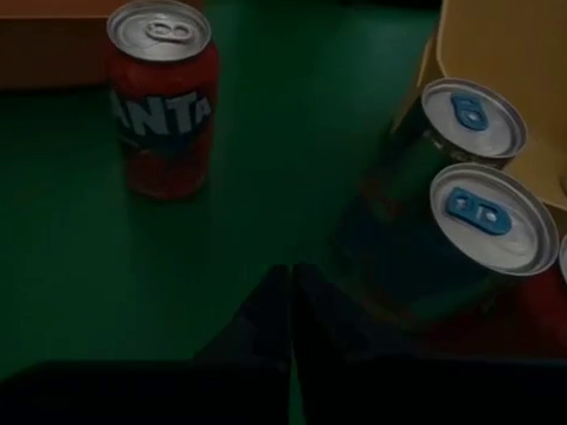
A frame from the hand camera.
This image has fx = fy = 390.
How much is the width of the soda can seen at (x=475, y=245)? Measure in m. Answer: 0.047 meters
